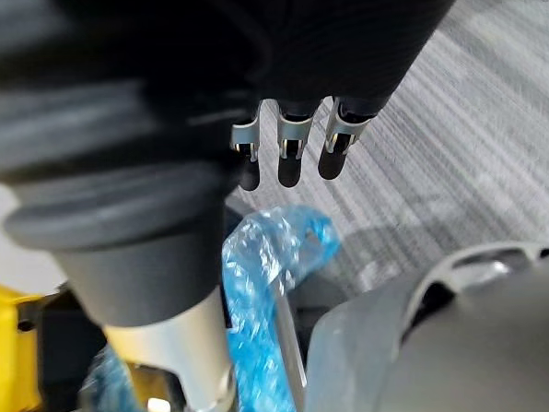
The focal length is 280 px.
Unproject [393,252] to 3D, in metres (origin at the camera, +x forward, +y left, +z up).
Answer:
(0.520, -0.219, -0.085)

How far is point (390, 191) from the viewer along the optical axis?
1.816 ft

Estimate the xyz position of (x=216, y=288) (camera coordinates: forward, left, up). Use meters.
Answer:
(0.062, 0.013, -0.018)

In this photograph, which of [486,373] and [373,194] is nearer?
[486,373]

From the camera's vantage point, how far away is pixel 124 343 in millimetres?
53

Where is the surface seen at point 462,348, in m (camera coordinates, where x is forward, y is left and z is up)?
(0.099, -0.066, -0.050)

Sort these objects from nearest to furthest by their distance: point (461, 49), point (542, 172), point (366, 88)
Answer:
point (366, 88), point (542, 172), point (461, 49)

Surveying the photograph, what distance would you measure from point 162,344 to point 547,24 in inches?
30.95

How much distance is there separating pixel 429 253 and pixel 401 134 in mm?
244

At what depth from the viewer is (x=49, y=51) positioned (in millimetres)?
34

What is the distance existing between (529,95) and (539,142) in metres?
0.09

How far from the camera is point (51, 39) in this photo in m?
0.03

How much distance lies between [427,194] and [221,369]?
54.7 cm

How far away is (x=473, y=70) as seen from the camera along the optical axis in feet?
1.81

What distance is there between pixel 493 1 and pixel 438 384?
0.77 m

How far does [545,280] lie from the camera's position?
0.12 meters

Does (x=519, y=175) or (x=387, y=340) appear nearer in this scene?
(x=387, y=340)

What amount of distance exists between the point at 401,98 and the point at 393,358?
1.990ft

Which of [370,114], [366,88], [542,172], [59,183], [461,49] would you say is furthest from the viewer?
[461,49]

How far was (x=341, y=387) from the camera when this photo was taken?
0.405 feet

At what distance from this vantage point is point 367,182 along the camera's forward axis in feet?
1.90

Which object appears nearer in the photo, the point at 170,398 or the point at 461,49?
the point at 170,398

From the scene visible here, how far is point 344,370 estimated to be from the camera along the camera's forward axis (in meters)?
0.13
